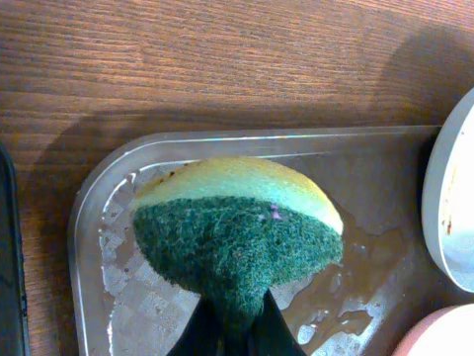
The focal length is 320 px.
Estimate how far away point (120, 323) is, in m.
0.164
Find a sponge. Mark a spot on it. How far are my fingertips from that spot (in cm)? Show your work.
Where the fingertips would meet: at (236, 292), depth ≈ 9.5 cm
Sponge: at (237, 222), depth ≈ 7.9 cm
Ahead = object depth - fingertip depth = 7.9 - 9.5 = -1.6 cm
Right of the fingertips ≈ 0.0 cm
Down from the fingertips ≈ -2.3 cm
Distance = √(ahead² + right² + down²) = √((-1.6)² + 0.0² + (-2.3)²) = 2.8 cm
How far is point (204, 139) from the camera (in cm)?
17.7
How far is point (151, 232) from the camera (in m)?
0.083
